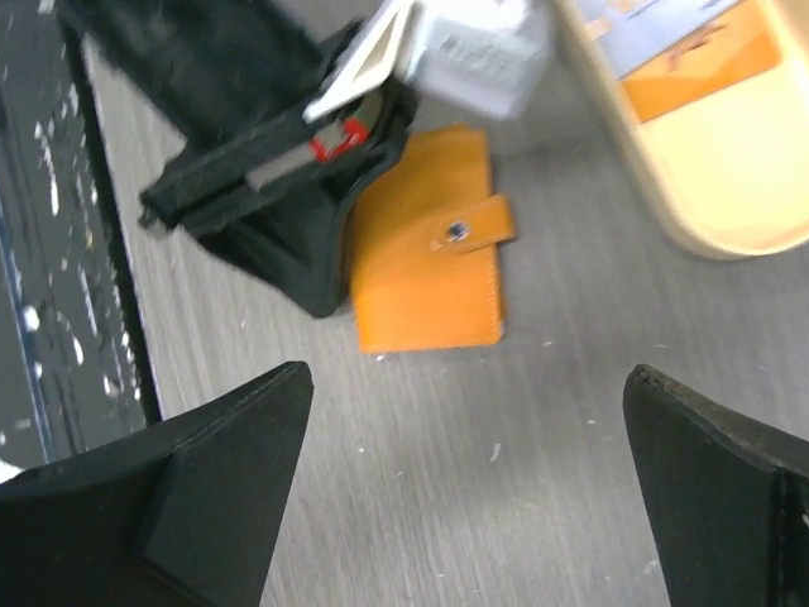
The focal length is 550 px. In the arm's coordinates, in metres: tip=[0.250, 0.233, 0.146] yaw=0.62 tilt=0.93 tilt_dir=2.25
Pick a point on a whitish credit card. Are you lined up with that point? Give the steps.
Whitish credit card: at (646, 28)
Spot straight below the gripper: (485, 359)
Error right in the picture: about 0.080 m
Error up in the picture: about 0.160 m
Picture right, in the arm's axes = (cos(yaw), sin(yaw)) = (cos(0.62), sin(0.62)) = (0.814, 0.581)
Picture up, in the arm's axes = (-sin(yaw), cos(yaw)) = (-0.581, 0.814)
Move = error right * picture right + error up * picture up = 0.080 * (0.814, 0.581) + 0.160 * (-0.581, 0.814) = (-0.028, 0.177) m
Target = tip + move = (0.250, 0.233) + (-0.028, 0.177) = (0.222, 0.410) m
Distance to move = sqrt((-0.028)^2 + 0.177^2) = 0.179 m
Lined up (within 0.02 m)? 0.179 >= 0.02, so no
